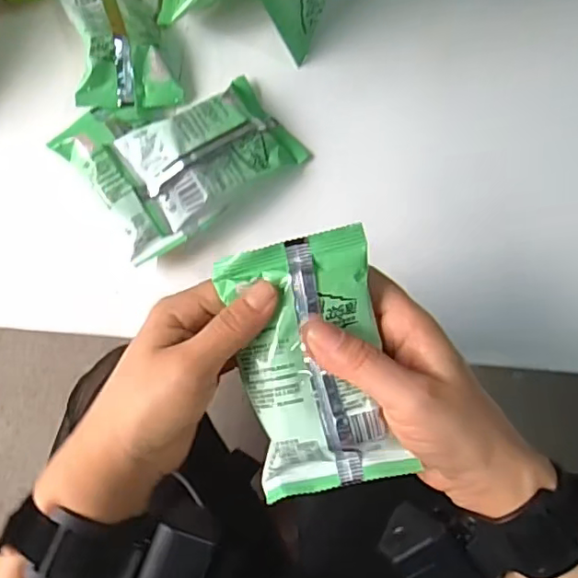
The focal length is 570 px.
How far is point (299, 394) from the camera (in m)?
0.28
